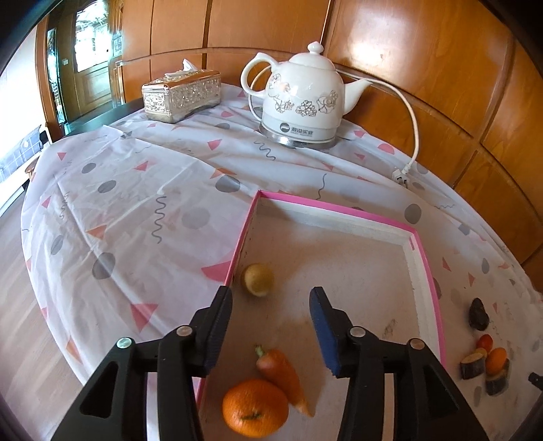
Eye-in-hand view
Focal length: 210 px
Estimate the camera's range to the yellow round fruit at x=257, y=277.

Approx. 0.146 metres.

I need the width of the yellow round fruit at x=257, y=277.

Approx. 0.025 metres.

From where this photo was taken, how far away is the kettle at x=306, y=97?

Approx. 0.268 metres.

